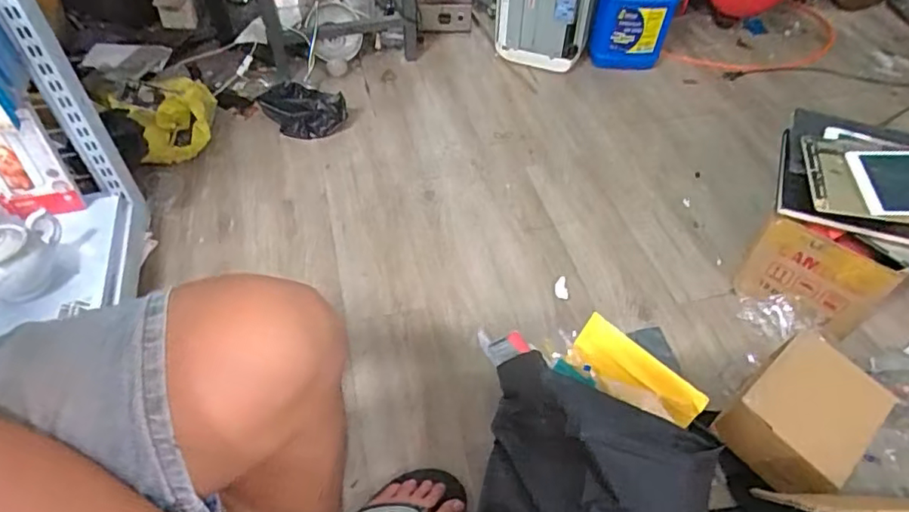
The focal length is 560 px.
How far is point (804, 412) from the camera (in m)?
0.76
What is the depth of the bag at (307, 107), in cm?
137.0
